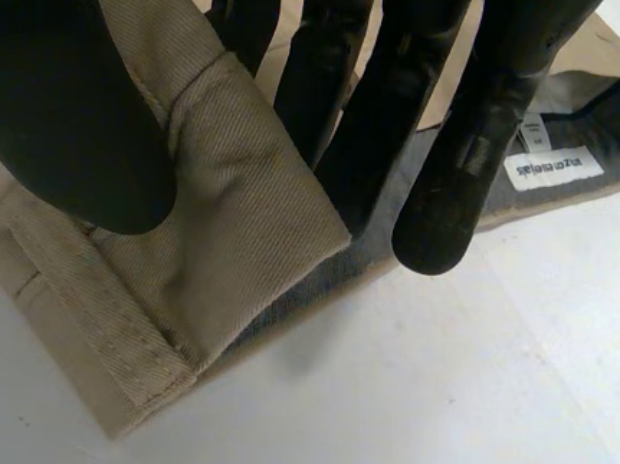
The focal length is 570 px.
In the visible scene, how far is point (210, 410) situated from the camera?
5.42 inches

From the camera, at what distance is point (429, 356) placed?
18.2cm

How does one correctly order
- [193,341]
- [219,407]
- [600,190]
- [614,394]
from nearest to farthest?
1. [193,341]
2. [219,407]
3. [614,394]
4. [600,190]

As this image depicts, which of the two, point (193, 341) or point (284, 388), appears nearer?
point (193, 341)

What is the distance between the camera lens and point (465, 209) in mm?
122

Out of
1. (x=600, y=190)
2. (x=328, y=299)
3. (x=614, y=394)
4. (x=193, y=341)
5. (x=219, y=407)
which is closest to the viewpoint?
(x=193, y=341)

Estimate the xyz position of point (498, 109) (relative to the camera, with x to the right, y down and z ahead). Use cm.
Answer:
(3.9, -2.5, 12.3)

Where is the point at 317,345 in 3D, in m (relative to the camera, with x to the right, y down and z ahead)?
(0.002, 0.033, 0.163)

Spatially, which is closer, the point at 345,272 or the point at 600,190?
the point at 345,272

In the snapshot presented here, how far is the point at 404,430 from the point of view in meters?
0.164

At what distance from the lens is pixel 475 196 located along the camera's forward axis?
0.403 ft

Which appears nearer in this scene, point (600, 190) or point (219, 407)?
point (219, 407)

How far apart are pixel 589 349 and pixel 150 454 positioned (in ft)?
0.571

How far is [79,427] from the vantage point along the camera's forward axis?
0.120m

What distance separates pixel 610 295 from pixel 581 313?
0.025m

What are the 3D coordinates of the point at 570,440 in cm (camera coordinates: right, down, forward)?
(8.8, 7.1, 19.7)

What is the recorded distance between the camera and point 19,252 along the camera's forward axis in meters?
0.125

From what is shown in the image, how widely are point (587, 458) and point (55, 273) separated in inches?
7.14

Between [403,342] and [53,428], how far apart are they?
0.347 feet

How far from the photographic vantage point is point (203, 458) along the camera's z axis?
131 millimetres

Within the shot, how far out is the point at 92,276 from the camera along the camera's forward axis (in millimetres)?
116

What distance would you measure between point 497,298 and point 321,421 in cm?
9.2

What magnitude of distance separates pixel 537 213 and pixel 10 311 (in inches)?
8.16
